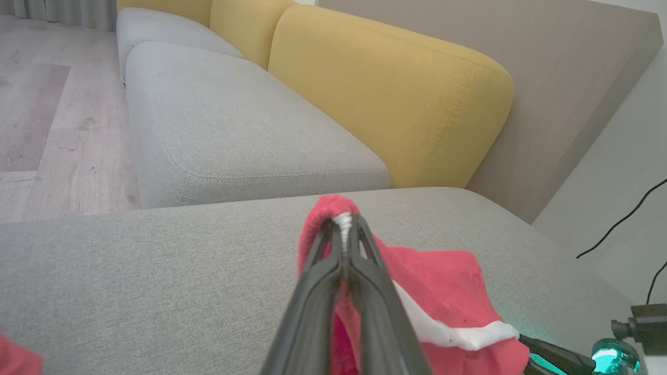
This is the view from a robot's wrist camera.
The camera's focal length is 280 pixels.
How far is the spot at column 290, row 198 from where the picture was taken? ~17.4 inches.
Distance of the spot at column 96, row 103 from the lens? ~54.2 inches.
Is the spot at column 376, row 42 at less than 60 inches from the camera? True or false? True.
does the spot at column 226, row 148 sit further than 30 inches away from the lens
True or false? False.
